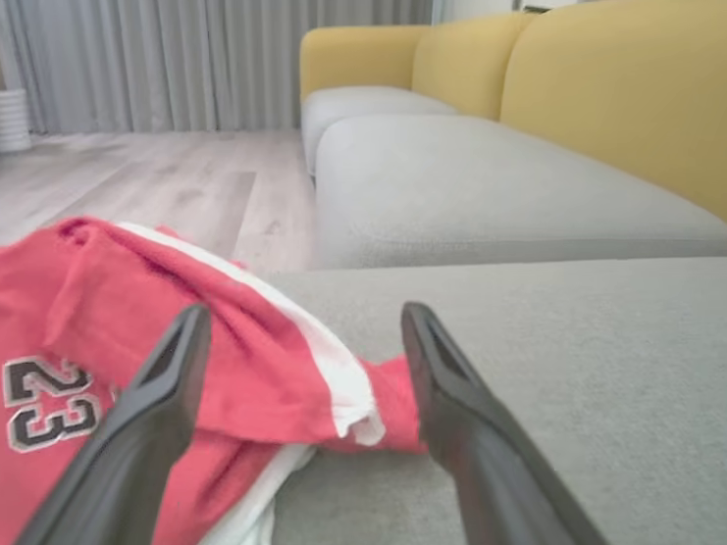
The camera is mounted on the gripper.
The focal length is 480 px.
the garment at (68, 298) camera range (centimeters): 18.0
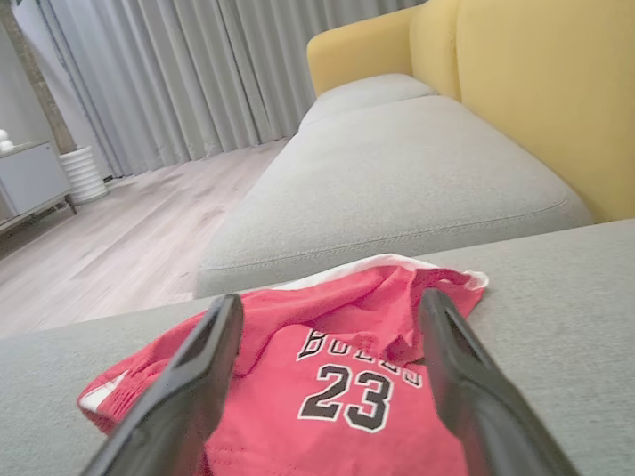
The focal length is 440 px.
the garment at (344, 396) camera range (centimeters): 18.3
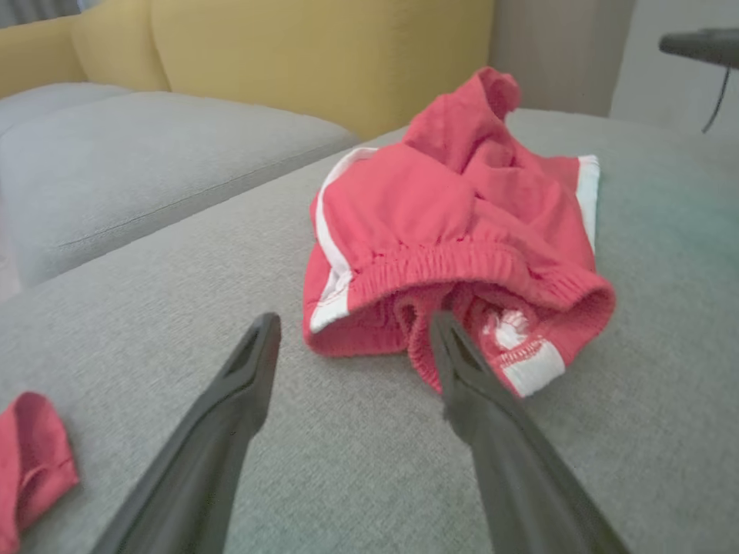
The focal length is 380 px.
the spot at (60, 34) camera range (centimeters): 192.2
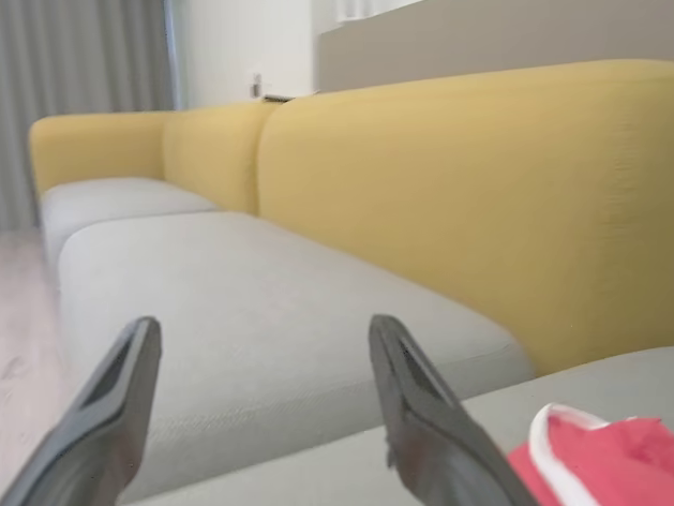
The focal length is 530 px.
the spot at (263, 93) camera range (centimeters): 222.7
